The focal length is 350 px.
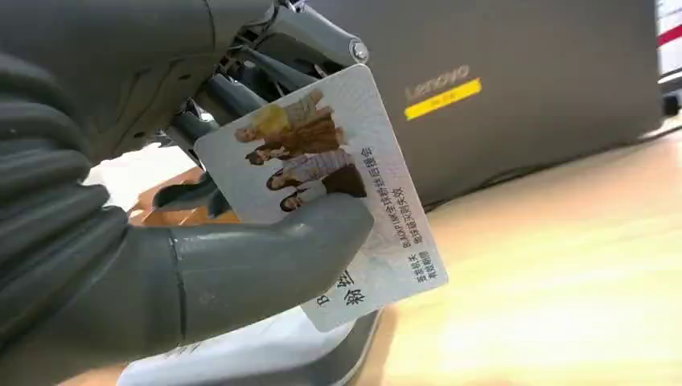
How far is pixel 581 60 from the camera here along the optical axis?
12.84 inches

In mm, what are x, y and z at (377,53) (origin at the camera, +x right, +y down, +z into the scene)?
(28, -144, 341)

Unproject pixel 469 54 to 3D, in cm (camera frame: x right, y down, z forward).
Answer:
(11.6, -14.0, 33.3)

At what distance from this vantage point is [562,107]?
34.8 centimetres

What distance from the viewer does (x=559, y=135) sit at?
36.1 cm

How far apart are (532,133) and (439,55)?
0.129m

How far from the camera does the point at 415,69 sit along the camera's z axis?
1.131 feet

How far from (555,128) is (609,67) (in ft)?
0.225

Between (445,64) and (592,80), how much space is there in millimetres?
143

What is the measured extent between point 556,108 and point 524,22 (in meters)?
0.092

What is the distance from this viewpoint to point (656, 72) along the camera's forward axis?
324 mm

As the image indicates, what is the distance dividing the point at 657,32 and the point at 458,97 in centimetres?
17.7

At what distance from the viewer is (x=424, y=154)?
387mm

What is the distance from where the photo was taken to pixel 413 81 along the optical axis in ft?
1.150

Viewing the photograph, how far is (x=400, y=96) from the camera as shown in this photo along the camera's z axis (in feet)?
1.177

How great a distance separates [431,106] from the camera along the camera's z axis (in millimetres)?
361

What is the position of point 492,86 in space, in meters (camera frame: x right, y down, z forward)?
(0.143, -0.113, 0.345)

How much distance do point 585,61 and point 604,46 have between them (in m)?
0.019
